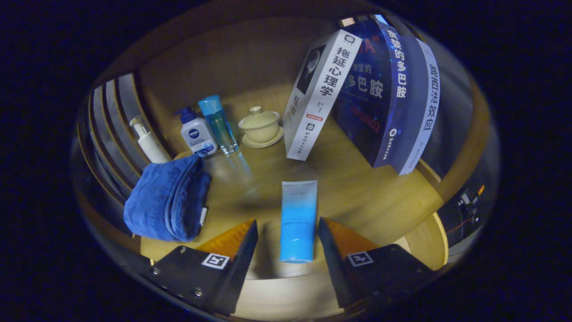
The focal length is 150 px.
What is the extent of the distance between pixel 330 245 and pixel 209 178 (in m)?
0.222

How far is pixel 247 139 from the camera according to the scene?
28.0 centimetres

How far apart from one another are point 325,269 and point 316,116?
0.206 m

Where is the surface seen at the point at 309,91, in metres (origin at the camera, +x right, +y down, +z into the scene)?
(0.027, -0.117, 0.170)

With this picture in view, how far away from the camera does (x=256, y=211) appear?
0.581 ft

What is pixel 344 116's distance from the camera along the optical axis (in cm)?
26.3

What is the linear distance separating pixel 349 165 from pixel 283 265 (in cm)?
18.3

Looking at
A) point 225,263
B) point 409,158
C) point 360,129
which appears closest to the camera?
point 225,263

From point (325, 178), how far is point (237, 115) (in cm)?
25.8

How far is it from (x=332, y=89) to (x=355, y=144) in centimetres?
13.2

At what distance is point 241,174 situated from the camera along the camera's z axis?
0.235m

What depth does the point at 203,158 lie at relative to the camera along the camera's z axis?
292 millimetres

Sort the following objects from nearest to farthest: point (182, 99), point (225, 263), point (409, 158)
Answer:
point (225, 263) → point (409, 158) → point (182, 99)

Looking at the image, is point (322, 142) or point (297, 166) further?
point (322, 142)

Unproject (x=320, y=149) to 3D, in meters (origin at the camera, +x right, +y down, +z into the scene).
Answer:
(0.056, -0.037, 0.256)

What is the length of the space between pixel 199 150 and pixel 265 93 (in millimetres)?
207

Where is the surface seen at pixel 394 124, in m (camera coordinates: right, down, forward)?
(0.133, -0.061, 0.144)

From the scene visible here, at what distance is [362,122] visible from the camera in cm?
20.3

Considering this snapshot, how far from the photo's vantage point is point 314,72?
162 mm

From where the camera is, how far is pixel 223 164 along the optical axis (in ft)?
0.871

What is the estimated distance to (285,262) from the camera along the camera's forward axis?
0.113 metres

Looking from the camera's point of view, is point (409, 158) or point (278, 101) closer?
point (409, 158)
